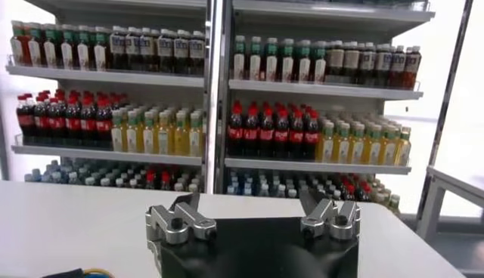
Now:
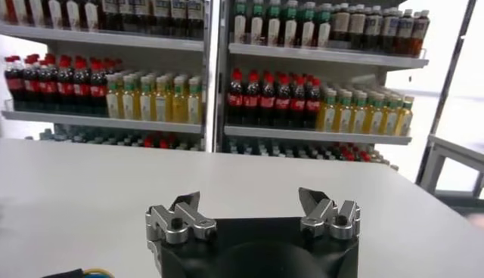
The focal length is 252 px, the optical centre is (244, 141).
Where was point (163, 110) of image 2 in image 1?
[166, 143]
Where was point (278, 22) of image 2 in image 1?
[275, 59]
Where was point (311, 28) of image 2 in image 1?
[307, 64]
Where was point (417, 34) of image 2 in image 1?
[410, 68]
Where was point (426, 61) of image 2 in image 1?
[421, 93]
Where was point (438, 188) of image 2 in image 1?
[442, 214]
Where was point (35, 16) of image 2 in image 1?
[48, 58]
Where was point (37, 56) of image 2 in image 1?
[48, 92]
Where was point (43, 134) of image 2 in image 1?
[50, 166]
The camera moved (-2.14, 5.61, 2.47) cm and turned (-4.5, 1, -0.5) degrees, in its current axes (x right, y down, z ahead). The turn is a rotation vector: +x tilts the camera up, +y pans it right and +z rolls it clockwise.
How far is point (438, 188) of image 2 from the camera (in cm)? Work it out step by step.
In image 1: (442, 214)
Lens distortion: small
With the camera's turn undone = (442, 214) rotated by (4.5, -1, 0.5) degrees = (431, 194)
Disparity in x = 431 - 438 = -7 px, too small to triangulate
Depth by eye ~ 209.7 cm
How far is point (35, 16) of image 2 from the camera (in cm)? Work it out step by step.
In image 1: (48, 58)
Lens distortion: small
With the camera's turn undone = (48, 58) rotated by (4.5, -1, 0.5) degrees = (36, 32)
Disparity in y = 32 - 16 = 16 px
Pixels from centre = 32 - 141 = -109 px
Depth = (focal length * move down - pixels from centre * move ahead) / disparity = (252 * 5.61 - (-109) * 2.47) / 16 = (1413.72 - (-269.23)) / 16 = 1682.95 / 16 = 105.2 cm
